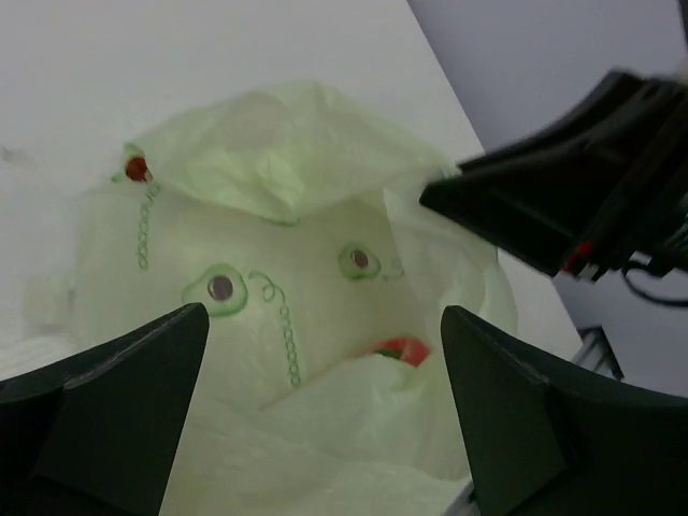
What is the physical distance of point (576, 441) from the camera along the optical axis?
0.218 feet

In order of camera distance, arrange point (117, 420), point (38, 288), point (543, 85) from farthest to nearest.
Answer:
point (543, 85) → point (38, 288) → point (117, 420)

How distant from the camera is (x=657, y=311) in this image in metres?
0.627

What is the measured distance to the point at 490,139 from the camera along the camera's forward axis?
711mm

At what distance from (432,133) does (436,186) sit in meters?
0.454

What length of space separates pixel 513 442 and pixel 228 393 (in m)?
0.286

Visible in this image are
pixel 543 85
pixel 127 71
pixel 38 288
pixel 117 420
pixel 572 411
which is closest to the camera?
pixel 572 411

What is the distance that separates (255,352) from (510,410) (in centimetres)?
29.8

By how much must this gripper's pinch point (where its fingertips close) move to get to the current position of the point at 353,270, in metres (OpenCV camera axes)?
(0.020, -0.011, 0.301)

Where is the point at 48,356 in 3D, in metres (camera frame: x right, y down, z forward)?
(-0.199, 0.063, 0.284)

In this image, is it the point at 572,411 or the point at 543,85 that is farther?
the point at 543,85

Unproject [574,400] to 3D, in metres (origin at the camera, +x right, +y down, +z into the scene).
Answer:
(0.038, 0.022, 0.067)

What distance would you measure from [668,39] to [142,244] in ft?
2.132

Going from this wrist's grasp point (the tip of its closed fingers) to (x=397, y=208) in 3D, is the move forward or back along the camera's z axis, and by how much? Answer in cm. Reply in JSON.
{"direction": "forward", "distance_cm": 9.9}

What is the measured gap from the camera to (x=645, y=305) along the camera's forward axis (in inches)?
25.01

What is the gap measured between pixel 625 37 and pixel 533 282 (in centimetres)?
35.3

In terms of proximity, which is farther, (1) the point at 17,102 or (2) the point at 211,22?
(2) the point at 211,22

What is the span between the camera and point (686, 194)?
0.635ft

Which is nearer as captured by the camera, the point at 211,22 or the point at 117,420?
the point at 117,420

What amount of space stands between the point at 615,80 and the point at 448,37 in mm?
561

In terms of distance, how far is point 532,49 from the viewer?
620 millimetres

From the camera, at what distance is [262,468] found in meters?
0.324

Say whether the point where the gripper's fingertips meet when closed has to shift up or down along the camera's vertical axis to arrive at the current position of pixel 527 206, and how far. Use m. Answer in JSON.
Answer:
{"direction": "up", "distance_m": 0.048}

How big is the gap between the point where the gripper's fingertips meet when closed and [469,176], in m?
0.129

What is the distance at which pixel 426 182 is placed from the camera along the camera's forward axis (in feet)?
0.804

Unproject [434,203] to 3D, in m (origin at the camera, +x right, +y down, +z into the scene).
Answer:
(0.055, -0.035, 0.241)

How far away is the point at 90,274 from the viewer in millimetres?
316
